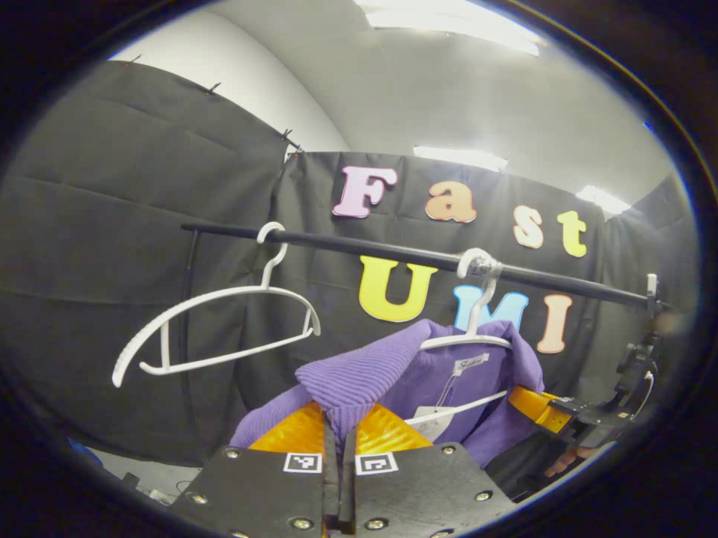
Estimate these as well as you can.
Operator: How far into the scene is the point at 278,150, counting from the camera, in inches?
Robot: Looks like 48.0 in.
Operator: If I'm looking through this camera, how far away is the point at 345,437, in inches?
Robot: It's 3.2 in away.
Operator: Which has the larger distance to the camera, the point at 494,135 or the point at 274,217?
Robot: I think the point at 494,135.
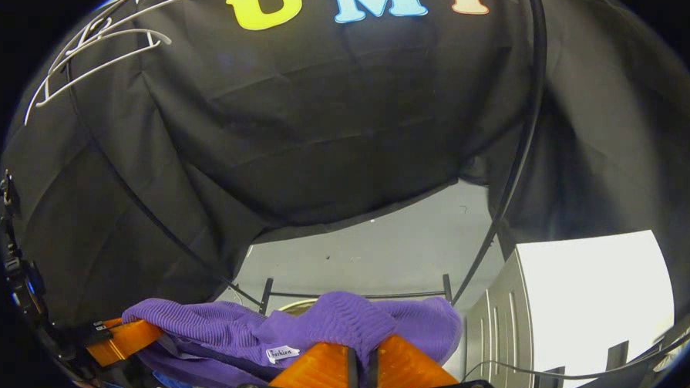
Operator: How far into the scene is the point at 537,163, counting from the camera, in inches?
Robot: Looks like 32.2 in.
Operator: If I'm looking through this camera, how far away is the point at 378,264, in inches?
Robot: It's 44.7 in away.
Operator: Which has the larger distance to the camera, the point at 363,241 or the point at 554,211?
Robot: I think the point at 363,241.
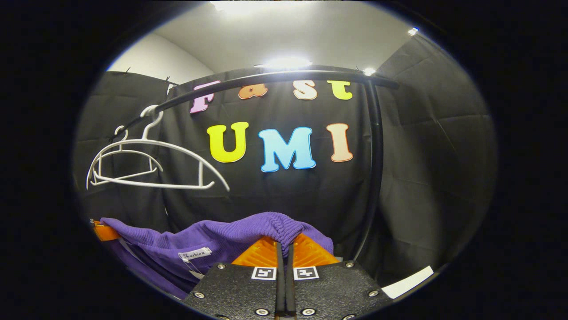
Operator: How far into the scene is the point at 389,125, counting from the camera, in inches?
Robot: Looks like 27.1 in.
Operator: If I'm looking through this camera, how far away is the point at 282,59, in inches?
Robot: It's 77.6 in away.
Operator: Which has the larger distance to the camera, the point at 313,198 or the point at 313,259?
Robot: I think the point at 313,198.
